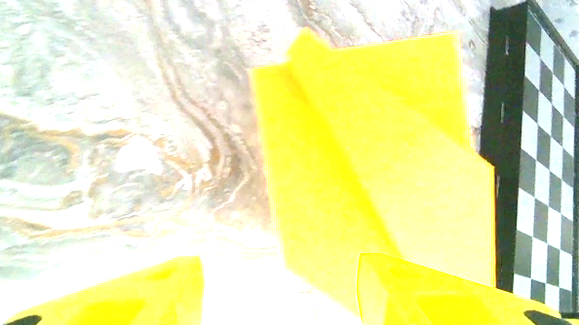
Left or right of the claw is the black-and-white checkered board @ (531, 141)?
Going by the photo, right.
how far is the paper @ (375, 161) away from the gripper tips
Around 89 mm to the paper @ (375, 161).
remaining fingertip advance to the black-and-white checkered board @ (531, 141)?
281 mm forward.
